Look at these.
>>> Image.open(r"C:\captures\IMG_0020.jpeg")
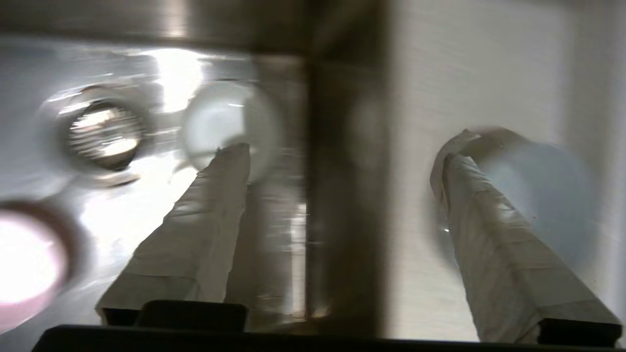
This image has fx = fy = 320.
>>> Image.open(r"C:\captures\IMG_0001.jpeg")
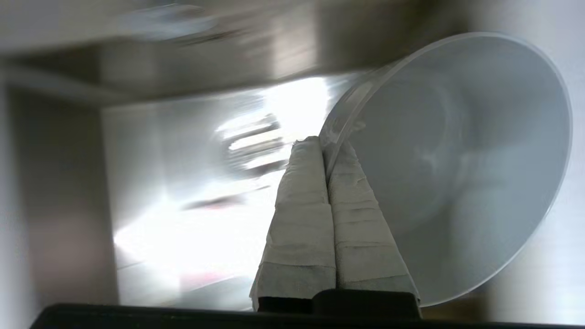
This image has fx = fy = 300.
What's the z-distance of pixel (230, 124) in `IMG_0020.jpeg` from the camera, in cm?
around 40.3 cm
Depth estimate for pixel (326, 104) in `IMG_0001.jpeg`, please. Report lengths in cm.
around 46.0 cm
